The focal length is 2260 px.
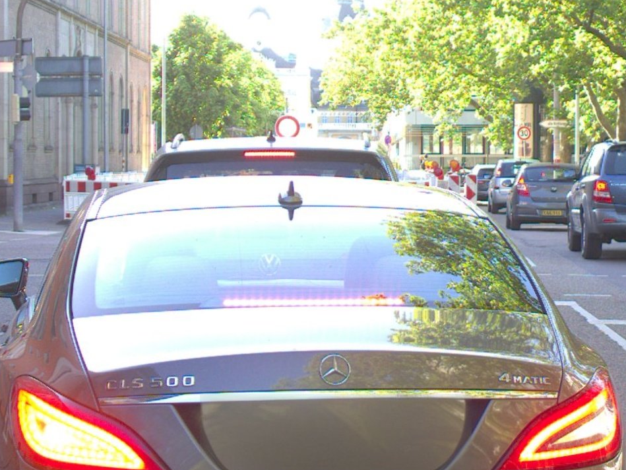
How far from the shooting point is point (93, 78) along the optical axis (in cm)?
6080

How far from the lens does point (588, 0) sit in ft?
229

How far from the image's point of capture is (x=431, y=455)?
5.77m

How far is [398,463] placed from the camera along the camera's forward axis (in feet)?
18.8

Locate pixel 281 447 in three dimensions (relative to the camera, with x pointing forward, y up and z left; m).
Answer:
(5.72, -0.53, 0.08)

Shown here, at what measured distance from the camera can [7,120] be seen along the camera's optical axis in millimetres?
56347

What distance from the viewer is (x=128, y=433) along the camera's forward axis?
567 cm

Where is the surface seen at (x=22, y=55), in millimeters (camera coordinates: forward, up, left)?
(56831, 4480, 7294)

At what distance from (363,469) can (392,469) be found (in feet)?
0.50

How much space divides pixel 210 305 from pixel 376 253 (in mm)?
1252

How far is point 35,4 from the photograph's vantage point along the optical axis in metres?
58.5

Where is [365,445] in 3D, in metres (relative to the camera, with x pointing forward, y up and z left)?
(5.78, -0.53, -0.13)

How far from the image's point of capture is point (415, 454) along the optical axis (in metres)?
5.79

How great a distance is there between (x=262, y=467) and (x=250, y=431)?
0.11 meters

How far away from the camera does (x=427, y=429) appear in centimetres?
573
